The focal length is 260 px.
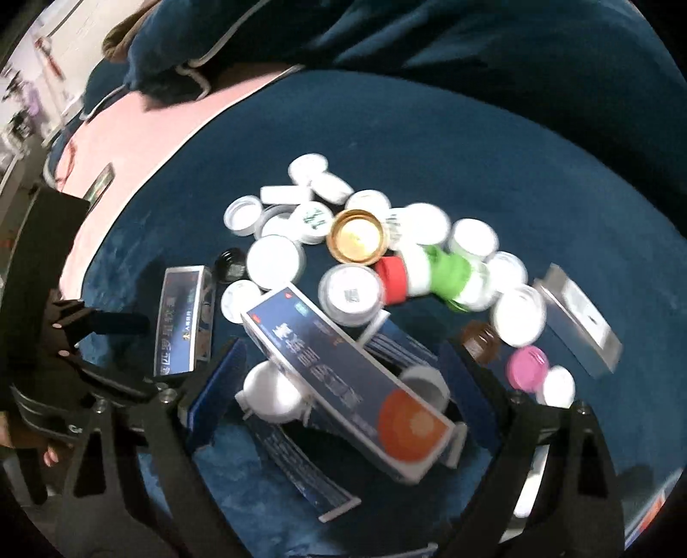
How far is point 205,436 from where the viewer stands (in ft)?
0.216

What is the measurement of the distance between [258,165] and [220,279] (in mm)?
133

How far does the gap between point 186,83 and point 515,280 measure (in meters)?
0.505

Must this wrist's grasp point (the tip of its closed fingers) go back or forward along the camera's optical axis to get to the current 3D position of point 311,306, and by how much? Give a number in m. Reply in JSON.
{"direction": "forward", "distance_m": 0.029}

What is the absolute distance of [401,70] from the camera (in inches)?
10.54

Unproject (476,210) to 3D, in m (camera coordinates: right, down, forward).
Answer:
(0.117, -0.056, 0.200)

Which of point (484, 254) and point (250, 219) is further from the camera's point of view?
point (250, 219)

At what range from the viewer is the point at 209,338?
0.177m

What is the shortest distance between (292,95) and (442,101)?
0.669 feet

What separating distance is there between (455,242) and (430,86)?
0.829 feet

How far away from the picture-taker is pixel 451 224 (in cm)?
19.9

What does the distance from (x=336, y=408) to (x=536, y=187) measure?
26.7 centimetres

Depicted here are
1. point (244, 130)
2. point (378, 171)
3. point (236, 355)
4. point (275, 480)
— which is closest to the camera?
point (236, 355)

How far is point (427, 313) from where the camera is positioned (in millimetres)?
172

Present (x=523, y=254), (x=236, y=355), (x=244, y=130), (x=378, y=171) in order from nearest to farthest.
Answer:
(x=236, y=355) < (x=523, y=254) < (x=378, y=171) < (x=244, y=130)

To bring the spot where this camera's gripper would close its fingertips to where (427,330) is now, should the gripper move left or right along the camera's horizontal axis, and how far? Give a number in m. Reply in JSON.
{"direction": "right", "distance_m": 0.057}

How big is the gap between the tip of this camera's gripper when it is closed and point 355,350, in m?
0.016

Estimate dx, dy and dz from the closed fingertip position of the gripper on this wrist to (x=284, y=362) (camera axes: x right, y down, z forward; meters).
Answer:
(-0.032, 0.010, 0.007)

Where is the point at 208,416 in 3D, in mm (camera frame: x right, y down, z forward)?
(-43, 46, 70)

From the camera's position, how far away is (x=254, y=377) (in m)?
0.157

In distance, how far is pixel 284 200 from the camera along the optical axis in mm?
200

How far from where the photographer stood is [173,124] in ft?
1.016

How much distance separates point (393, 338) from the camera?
165 millimetres

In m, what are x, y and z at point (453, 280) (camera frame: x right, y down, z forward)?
(0.072, 0.003, 0.157)

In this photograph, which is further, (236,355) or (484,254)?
(484,254)

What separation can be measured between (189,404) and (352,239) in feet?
0.498

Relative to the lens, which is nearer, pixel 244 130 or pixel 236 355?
pixel 236 355
